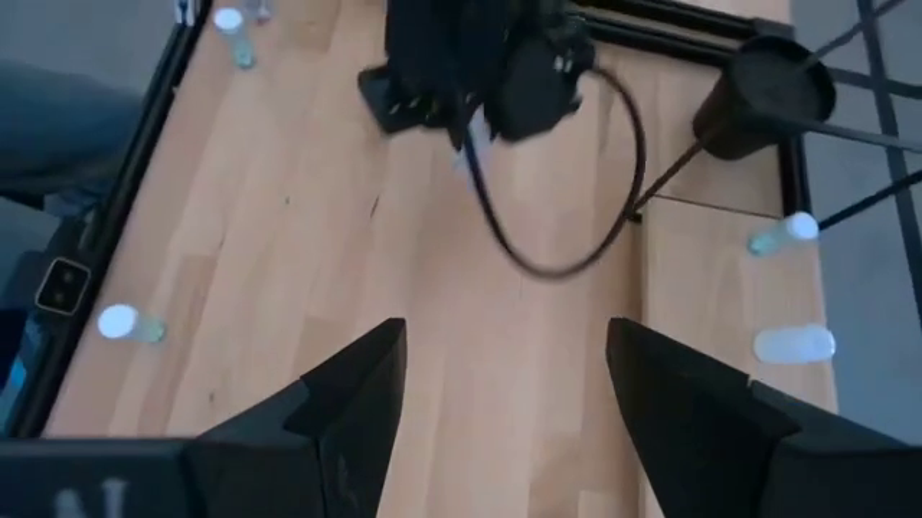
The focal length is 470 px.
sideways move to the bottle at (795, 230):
Right: 29.9 centimetres.
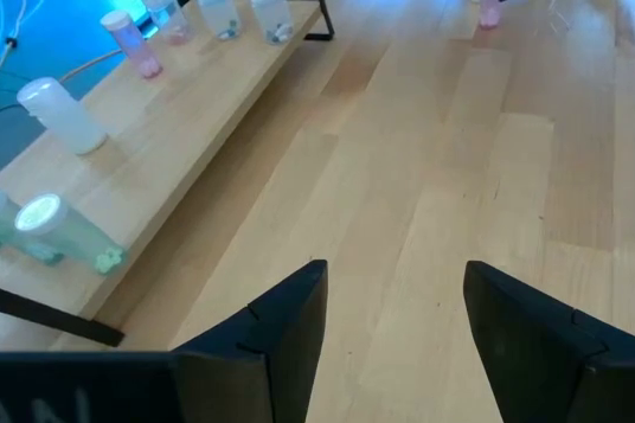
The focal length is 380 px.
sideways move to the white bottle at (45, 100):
Left: 27.2 centimetres.
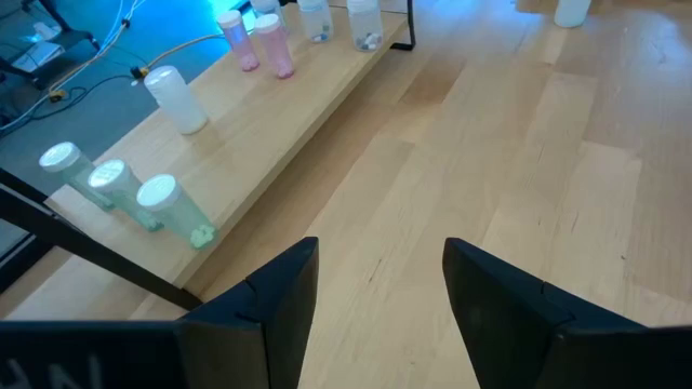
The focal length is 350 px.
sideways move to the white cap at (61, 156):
Left: 24.0 centimetres.
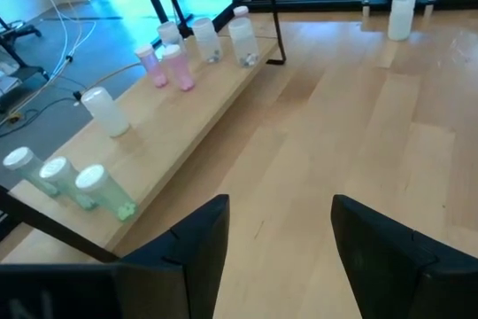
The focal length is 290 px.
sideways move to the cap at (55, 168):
Left: 20.3 centimetres.
